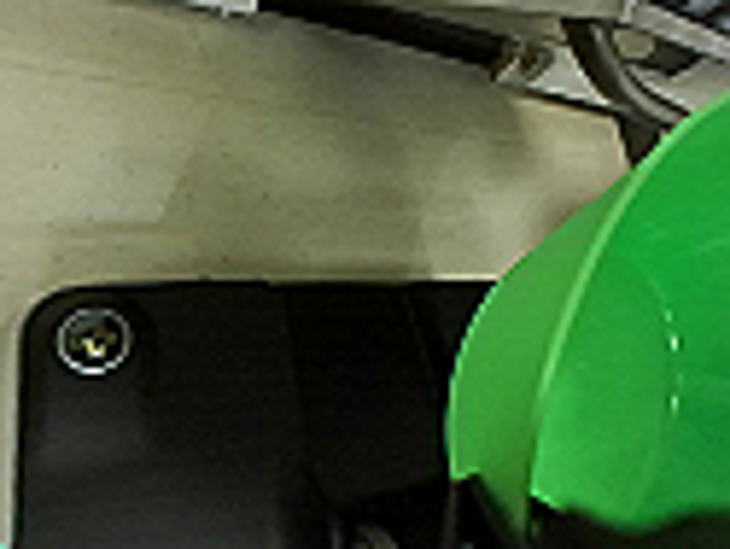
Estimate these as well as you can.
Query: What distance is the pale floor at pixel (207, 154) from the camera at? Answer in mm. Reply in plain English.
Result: Looking through the camera, the pale floor at pixel (207, 154) is about 870 mm away.
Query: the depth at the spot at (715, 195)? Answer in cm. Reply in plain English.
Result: The spot at (715, 195) lies at roughly 16 cm from the camera.
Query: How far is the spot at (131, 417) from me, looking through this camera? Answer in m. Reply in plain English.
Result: From the viewpoint of this photo, the spot at (131, 417) is 0.45 m away.
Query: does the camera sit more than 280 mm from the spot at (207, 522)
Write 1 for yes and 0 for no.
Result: 1
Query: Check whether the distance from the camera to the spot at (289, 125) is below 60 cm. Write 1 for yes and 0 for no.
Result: 0
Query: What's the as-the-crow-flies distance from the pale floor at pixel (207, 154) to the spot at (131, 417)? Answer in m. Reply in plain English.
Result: The vector from the pale floor at pixel (207, 154) to the spot at (131, 417) has a length of 0.52 m.
